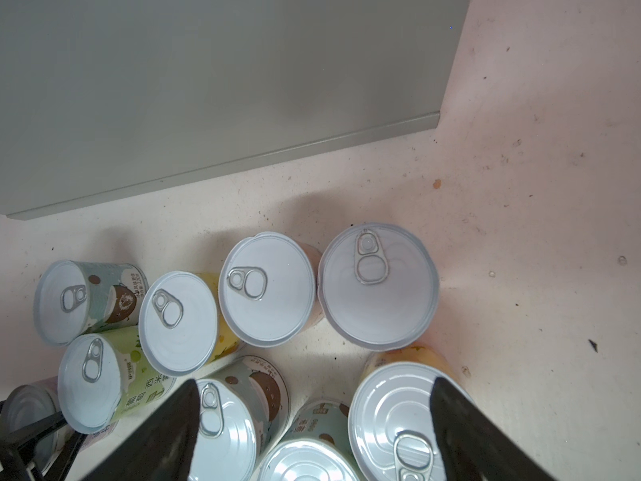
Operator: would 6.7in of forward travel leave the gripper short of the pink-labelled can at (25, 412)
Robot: no
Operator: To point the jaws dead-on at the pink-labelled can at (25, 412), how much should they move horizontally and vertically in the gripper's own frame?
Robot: left by 258mm; down by 154mm
